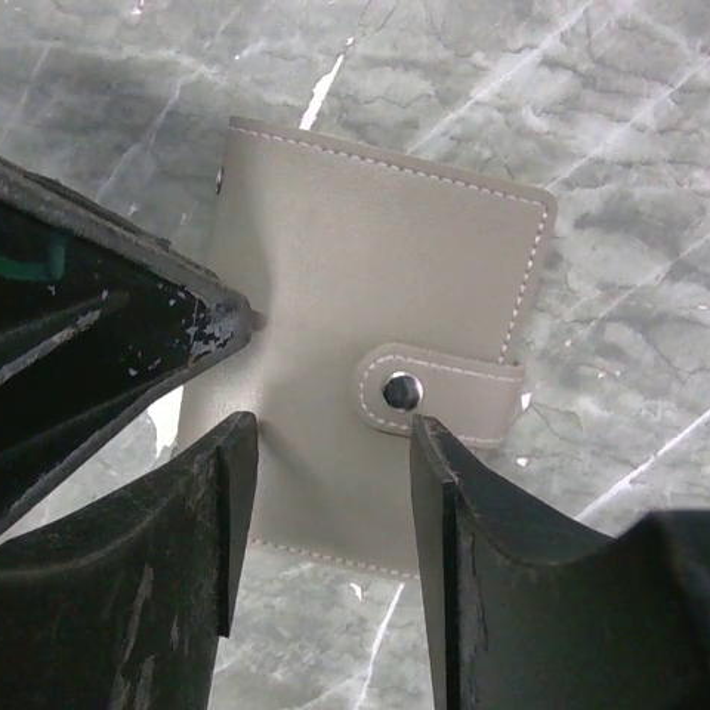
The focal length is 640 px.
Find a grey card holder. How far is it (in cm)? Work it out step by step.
Position in the image: (379, 247)
Endpoints: (319, 556), (395, 154)
Size in the image = √((395 - 319)² + (556 - 154)²) = 409 px
True size ≈ 11.4 cm
Distance from the camera = focal length · true size / size in the image = 640 · 11.4 / 409 = 17.8 cm
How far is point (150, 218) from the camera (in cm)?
16.7
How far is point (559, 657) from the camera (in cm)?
5.0
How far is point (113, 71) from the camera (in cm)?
15.9
